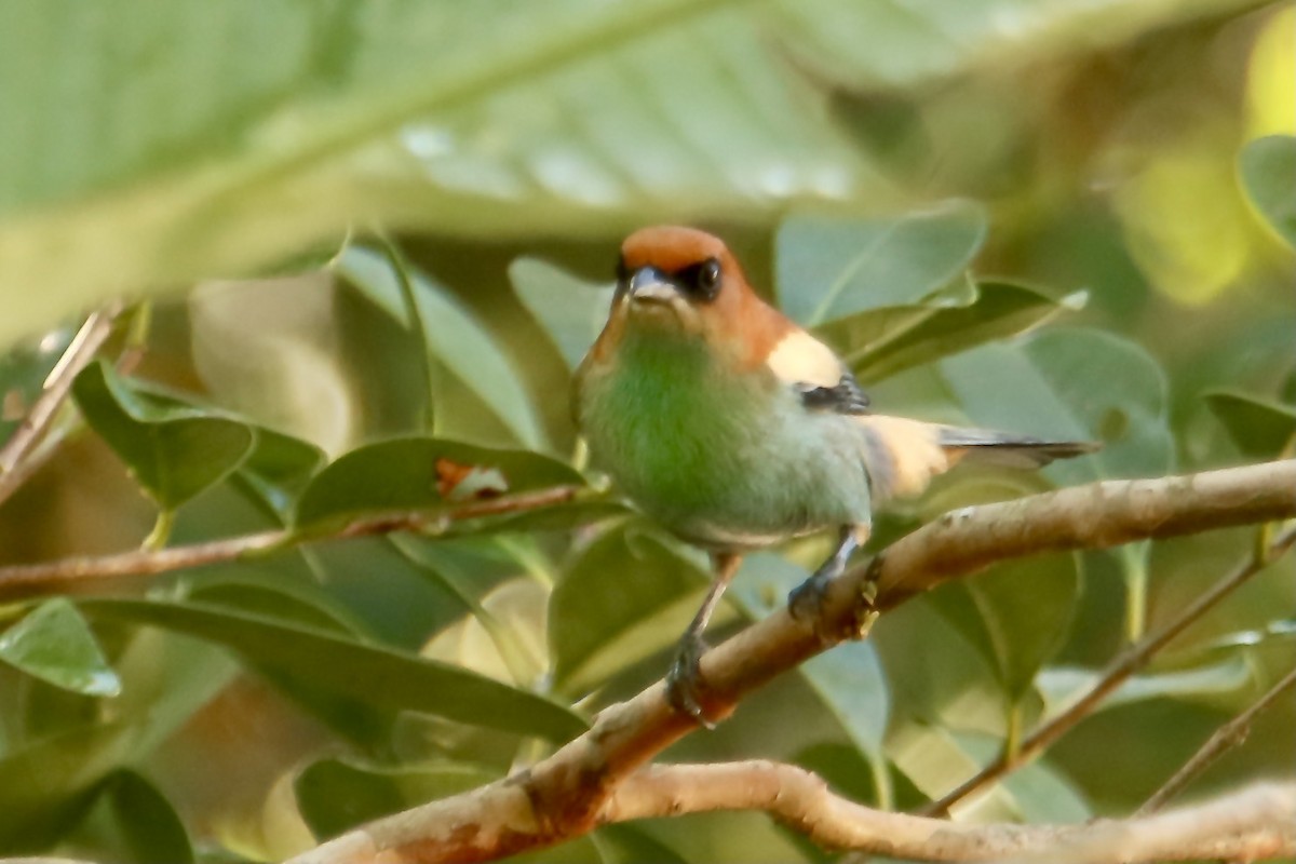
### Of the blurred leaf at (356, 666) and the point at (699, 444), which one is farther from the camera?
point at (699, 444)

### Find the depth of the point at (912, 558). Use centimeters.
36.1

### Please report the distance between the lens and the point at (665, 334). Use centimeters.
48.8

